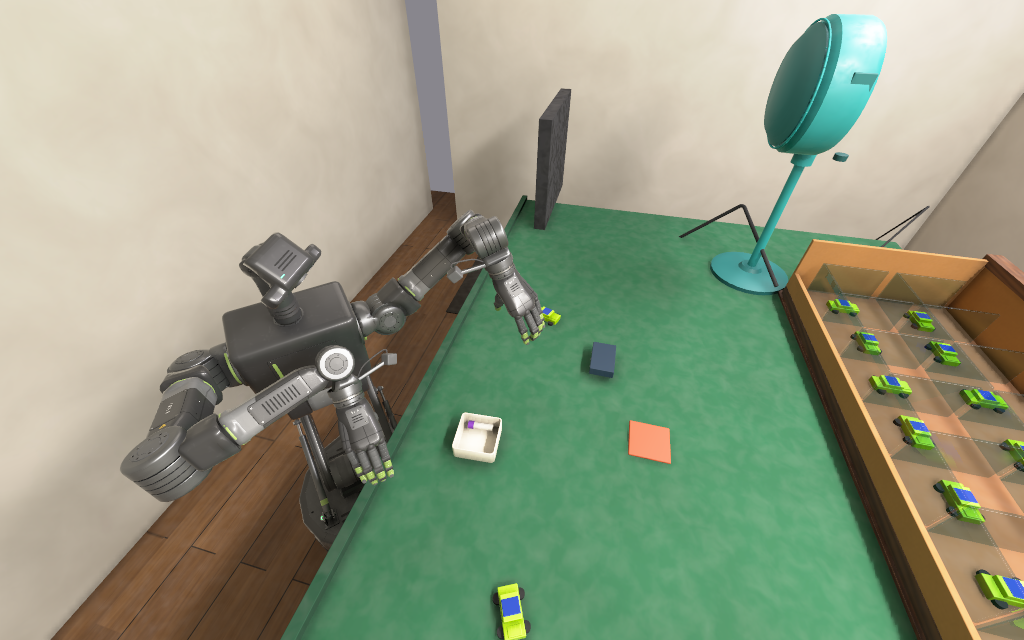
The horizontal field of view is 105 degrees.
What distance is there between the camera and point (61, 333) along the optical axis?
50.83 inches

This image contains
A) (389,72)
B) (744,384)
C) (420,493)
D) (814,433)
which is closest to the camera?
(420,493)

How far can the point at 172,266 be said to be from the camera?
5.233 ft

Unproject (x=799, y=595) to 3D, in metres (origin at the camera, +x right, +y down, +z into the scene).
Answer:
(0.639, 0.613, 0.880)

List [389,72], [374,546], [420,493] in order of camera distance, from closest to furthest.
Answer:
[374,546] → [420,493] → [389,72]

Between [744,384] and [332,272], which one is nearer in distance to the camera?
[744,384]

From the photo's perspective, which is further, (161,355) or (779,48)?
(779,48)

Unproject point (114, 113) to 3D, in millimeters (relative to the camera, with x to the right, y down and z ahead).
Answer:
(-1335, -693, 1329)

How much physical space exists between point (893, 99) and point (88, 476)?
14.248ft

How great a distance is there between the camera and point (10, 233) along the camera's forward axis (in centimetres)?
114.2

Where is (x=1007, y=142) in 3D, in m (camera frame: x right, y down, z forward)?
(2.810, -1.007, 2.245)

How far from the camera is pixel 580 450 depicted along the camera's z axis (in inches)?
44.96

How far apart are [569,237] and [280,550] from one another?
1.90 metres

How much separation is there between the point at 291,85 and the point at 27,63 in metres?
1.04

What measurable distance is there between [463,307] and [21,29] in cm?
147.0

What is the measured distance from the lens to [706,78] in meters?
2.51

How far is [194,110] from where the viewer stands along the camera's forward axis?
157.7cm

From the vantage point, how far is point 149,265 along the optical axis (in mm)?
1512

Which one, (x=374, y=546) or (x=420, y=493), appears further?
(x=420, y=493)

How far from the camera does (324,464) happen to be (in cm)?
149.6

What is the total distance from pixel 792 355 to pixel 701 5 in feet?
7.03

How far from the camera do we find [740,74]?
245.8 cm

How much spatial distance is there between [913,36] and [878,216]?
109.1cm
